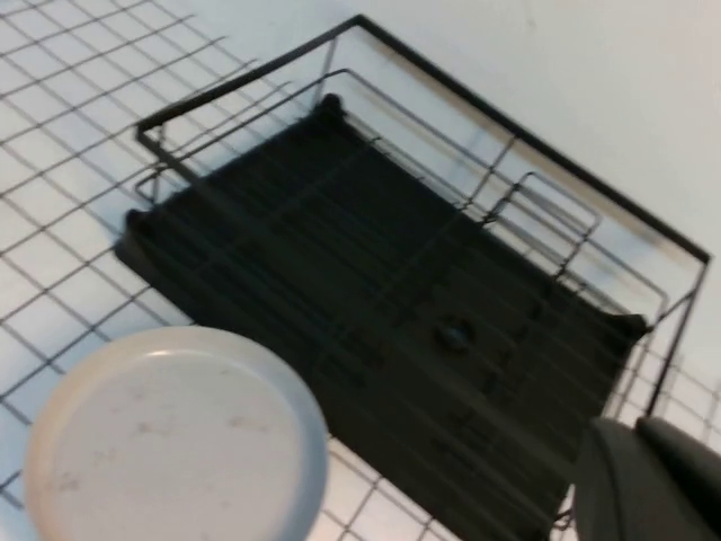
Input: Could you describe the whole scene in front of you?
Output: A black wire rack with a dark tray-like base sits at an angle on a white surface marked with a grid of dark lines. A pale, round dish lies at the lower left, in front of the rack. Part of a dark gripper shows at the lower right corner.
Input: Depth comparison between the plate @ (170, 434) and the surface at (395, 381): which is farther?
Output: The surface at (395, 381)
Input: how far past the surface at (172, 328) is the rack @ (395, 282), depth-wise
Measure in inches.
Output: 5.5 inches
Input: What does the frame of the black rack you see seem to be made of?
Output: Black-coated metal wire, it seems.
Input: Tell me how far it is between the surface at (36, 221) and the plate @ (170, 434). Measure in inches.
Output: 8.8 inches
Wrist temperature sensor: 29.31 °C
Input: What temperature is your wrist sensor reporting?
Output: My wrist temperature sensor reads 29.31 °C.
